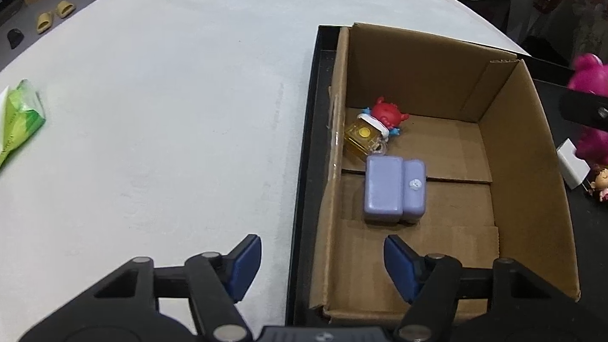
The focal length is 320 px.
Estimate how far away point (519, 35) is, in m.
0.56
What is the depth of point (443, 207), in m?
0.23
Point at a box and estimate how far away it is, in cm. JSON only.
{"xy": [530, 154], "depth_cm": 18.9}
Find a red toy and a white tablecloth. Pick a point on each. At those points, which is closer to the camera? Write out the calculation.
Red toy: pixel (386, 114), depth ≈ 24.6 cm
White tablecloth: pixel (177, 73), depth ≈ 31.1 cm
Compare the depths: 24.6 < 31.1
Answer: red toy
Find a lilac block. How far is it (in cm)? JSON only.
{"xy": [393, 189], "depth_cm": 20.1}
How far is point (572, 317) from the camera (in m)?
0.05
